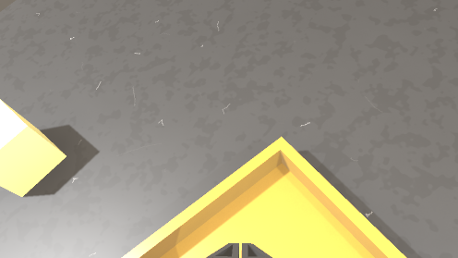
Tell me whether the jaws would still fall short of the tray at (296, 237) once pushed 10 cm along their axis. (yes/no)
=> no
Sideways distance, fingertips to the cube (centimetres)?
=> left 14.7 cm
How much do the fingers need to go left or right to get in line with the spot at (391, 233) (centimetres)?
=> right 8.2 cm
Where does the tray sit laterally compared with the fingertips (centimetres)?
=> right 3.0 cm
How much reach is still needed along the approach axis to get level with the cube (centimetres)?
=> 8.9 cm
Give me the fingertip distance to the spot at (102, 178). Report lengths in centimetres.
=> 14.5 cm
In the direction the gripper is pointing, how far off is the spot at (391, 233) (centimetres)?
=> 5.5 cm
